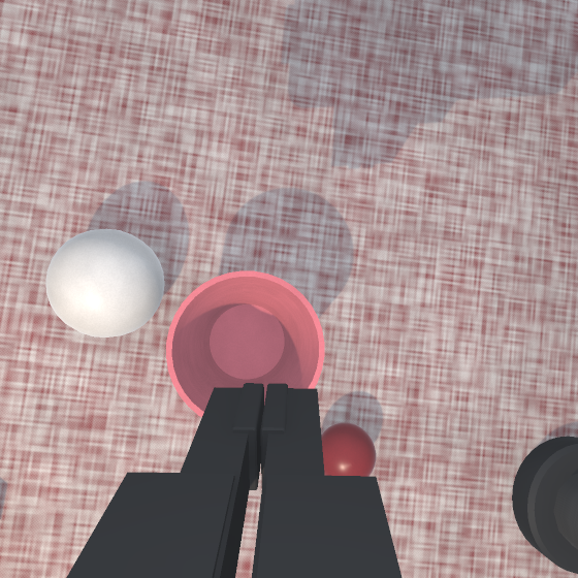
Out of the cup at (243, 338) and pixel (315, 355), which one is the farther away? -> The cup at (243, 338) lies farther out.
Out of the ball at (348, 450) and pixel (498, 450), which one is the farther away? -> Pixel (498, 450) lies farther out.
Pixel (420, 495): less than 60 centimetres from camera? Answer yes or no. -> yes
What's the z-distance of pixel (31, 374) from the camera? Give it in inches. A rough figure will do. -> 11 inches or so.
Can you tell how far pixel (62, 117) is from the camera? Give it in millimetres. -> Somewhere near 294 millimetres.
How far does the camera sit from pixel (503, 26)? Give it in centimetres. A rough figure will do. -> It's 33 centimetres away.
